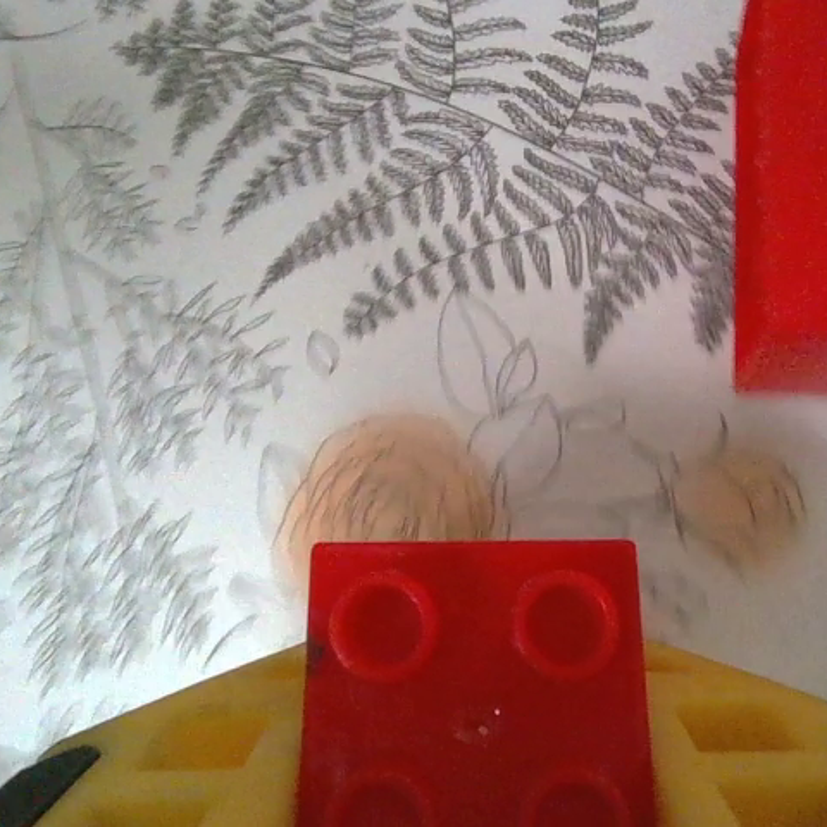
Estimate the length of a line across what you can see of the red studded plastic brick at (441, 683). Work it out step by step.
Actual span: about 3.2 cm
Edges: (307, 683), (643, 683)
Span in pixels = 643 - 307 = 336 px
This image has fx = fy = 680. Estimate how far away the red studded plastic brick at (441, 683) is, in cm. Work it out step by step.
Distance from the camera = focal length * actual span / span in pixels = 680 * 3.2 / 336 = 6.5 cm
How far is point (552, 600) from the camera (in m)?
0.07
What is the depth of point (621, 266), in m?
0.12
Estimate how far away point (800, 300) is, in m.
0.08
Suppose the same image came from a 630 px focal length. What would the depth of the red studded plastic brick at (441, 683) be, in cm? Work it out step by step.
Distance from the camera = focal length * actual span / span in pixels = 630 * 3.2 / 336 = 6.0 cm
